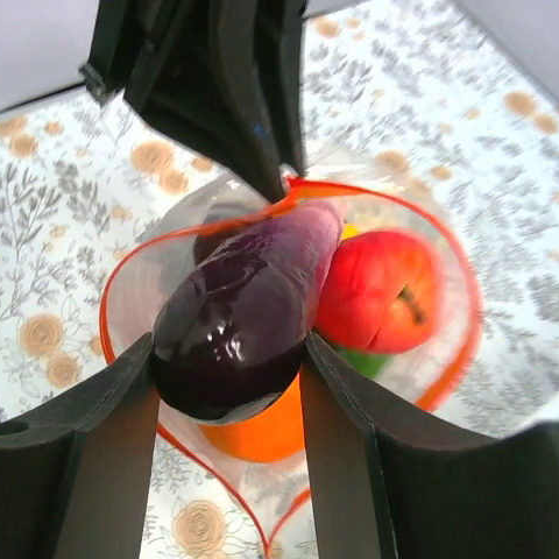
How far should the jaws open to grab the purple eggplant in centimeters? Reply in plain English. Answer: I'd estimate 4.2 cm.
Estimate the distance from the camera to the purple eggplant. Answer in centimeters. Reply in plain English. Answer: Its depth is about 12.2 cm.
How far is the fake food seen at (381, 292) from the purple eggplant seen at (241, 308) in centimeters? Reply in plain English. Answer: Around 11.3 cm, point to point.
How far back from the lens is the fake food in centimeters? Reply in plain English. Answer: About 21.3 cm from the camera.
